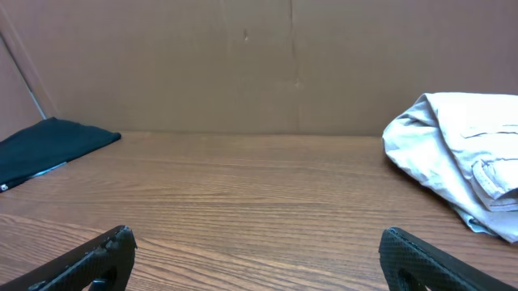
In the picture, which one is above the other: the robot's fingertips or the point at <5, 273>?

the robot's fingertips

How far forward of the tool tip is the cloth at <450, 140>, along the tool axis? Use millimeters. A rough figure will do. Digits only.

263

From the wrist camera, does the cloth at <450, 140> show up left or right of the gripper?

right

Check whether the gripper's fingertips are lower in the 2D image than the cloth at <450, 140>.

yes

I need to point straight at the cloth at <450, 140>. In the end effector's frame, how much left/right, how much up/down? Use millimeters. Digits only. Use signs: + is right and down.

269, 74

